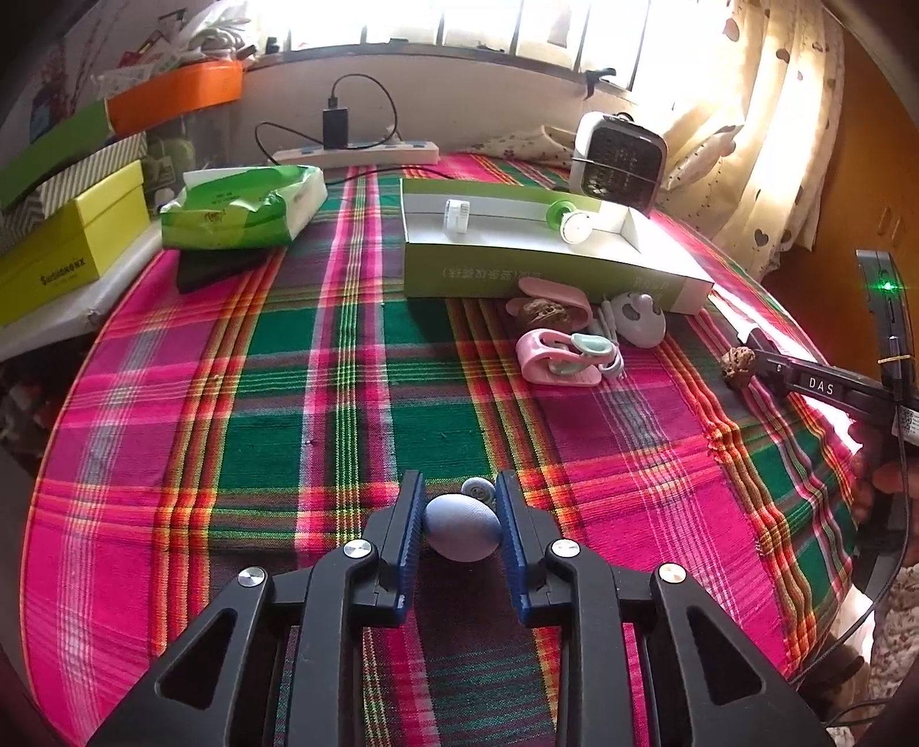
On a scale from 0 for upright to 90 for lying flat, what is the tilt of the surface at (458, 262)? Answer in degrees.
1°
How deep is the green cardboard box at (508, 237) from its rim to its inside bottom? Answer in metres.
0.04m
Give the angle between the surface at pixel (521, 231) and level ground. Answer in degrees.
1°
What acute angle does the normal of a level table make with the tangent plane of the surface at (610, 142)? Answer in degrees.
2°
